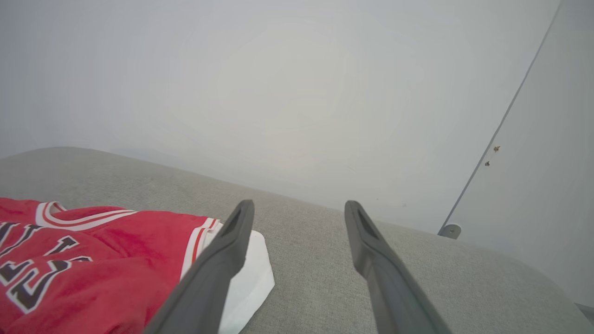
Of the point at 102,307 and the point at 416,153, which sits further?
the point at 416,153

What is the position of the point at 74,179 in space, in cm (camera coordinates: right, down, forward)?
(-38.4, 2.1, 38.5)

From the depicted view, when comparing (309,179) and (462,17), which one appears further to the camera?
(309,179)

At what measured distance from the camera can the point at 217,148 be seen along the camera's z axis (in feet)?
1.872

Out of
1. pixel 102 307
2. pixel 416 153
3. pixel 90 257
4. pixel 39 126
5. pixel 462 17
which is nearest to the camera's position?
pixel 102 307

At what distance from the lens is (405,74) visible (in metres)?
0.425

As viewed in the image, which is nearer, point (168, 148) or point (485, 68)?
point (485, 68)

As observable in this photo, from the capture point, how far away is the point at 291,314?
0.228 metres

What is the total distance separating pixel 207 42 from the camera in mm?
466

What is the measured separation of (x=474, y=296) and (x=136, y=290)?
0.372 meters

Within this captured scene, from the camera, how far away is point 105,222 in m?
0.251

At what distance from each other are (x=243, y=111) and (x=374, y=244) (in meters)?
0.485

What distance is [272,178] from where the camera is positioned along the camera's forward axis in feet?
1.893

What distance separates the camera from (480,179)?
1.736 feet

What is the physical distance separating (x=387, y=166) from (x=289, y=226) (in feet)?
0.926

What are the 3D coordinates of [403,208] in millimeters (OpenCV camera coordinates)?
(256, 98, 543)

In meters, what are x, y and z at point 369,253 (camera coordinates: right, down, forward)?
(0.025, 0.030, 0.079)

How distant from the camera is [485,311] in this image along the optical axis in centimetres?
26.5

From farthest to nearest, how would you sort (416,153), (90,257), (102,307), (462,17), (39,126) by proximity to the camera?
(39,126)
(416,153)
(462,17)
(90,257)
(102,307)

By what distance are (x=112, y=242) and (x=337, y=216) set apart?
0.304 m

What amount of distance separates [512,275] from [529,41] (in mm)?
388

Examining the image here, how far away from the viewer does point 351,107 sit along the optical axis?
468 mm

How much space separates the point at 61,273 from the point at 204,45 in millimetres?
454
